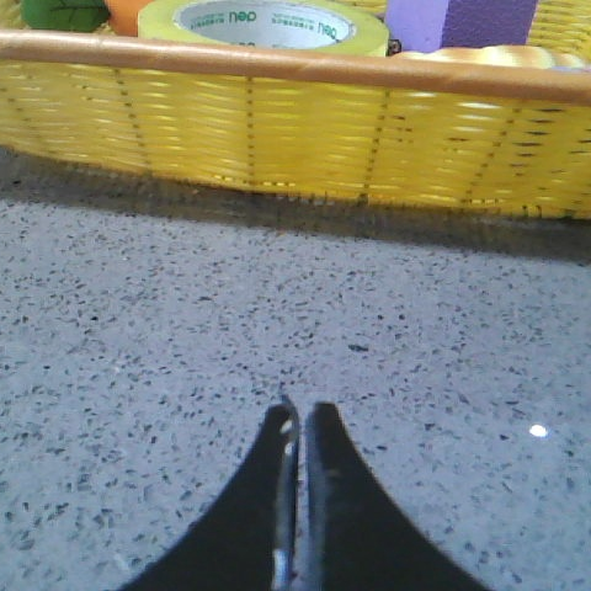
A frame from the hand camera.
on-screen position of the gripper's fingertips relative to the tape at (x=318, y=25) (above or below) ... Below
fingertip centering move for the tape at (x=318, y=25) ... Right by 0.01 m / up by 0.08 m
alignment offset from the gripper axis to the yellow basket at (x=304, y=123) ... Right by 0.00 m / up by 0.05 m
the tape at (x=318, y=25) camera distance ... 0.30 m
